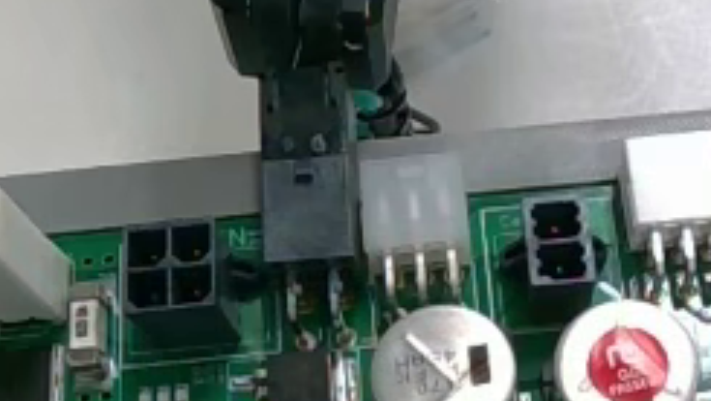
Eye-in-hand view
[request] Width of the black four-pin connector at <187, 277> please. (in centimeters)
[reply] 1.3 centimeters
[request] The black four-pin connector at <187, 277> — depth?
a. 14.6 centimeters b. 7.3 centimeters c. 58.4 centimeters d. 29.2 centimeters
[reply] a.
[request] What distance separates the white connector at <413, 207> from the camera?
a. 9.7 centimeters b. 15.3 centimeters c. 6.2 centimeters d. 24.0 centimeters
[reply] b.
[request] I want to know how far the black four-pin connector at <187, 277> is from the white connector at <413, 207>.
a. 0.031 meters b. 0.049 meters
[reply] a.
